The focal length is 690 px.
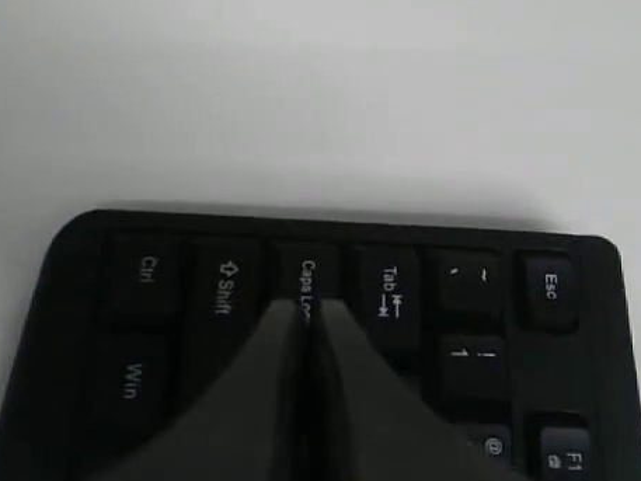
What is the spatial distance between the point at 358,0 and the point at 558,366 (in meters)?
0.119

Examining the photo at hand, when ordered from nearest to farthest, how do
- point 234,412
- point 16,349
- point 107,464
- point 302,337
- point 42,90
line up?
point 234,412 → point 302,337 → point 107,464 → point 16,349 → point 42,90

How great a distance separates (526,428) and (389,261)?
4.6 cm

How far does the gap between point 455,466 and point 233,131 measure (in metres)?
0.138

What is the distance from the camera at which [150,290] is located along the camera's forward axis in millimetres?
159

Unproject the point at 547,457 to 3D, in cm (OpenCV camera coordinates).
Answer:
(4.8, 4.6, 15.4)

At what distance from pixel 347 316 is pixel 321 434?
0.074 feet

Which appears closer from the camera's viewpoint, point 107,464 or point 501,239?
point 107,464

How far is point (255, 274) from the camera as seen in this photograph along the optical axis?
0.529 feet

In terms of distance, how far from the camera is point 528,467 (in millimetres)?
154

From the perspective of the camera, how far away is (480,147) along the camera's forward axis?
196 millimetres

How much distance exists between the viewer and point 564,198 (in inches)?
7.65

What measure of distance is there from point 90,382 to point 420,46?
130mm

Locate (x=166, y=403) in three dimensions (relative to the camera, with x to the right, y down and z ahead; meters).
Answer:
(-0.034, 0.035, 0.152)

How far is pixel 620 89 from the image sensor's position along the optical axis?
206 mm

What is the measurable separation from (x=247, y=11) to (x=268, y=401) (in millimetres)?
150

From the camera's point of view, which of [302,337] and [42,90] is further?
[42,90]

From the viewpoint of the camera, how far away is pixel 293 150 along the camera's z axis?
7.52 inches

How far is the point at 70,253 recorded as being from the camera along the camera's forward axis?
0.538ft

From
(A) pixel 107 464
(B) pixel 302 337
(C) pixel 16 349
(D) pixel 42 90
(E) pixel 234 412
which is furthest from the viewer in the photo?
(D) pixel 42 90

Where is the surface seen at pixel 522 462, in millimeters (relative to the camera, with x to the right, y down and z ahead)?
(43, 47, 154)

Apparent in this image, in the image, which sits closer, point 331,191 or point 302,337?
point 302,337

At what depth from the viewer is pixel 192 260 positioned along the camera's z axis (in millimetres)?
163
